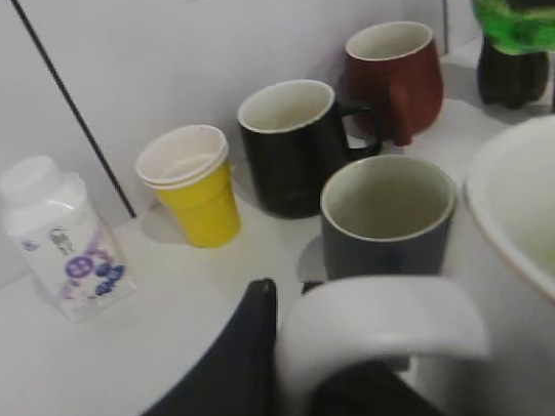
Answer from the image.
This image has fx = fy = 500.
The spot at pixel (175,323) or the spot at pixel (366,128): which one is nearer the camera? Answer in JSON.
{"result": "spot at pixel (175,323)"}

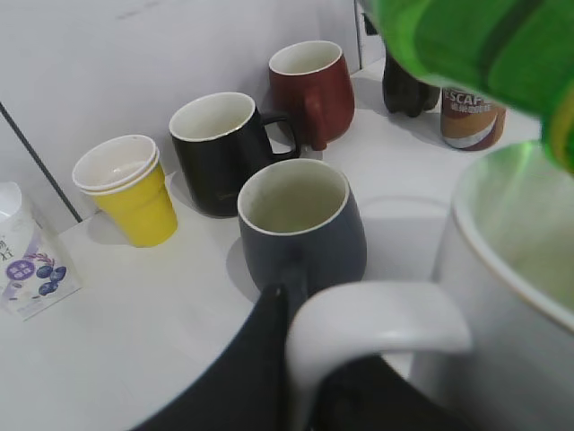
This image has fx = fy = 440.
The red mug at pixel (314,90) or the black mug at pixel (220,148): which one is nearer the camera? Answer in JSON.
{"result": "black mug"}

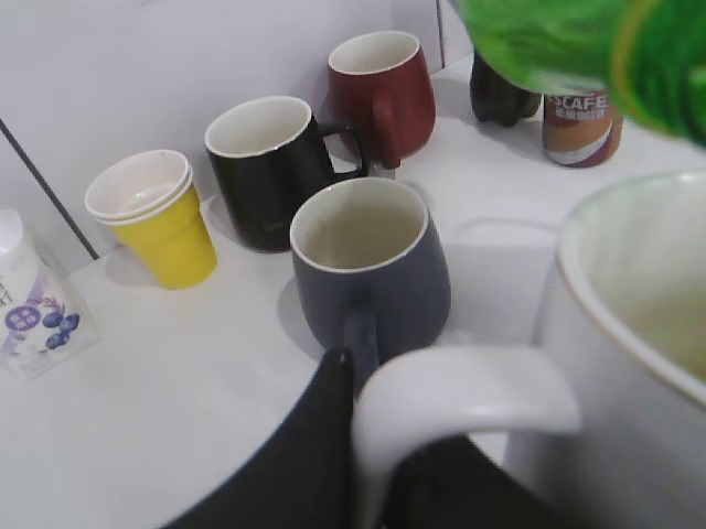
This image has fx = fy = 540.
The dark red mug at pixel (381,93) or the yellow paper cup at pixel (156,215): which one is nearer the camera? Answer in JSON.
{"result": "yellow paper cup"}

